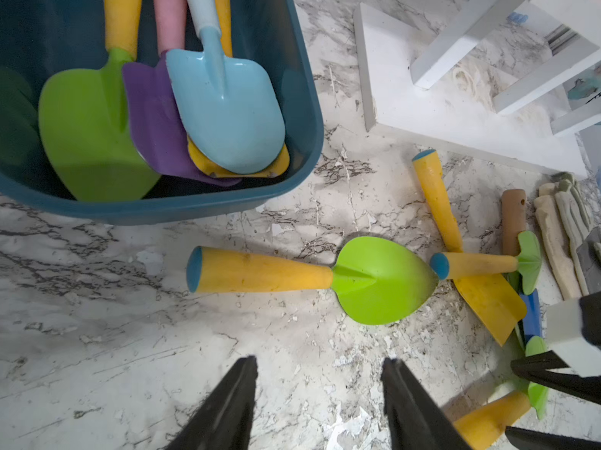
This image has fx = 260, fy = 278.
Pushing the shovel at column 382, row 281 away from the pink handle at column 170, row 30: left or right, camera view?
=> right
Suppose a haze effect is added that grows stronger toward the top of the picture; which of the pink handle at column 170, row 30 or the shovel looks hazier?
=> the pink handle
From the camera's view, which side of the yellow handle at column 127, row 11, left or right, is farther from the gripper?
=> left
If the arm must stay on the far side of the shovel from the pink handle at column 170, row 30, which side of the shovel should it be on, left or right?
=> right
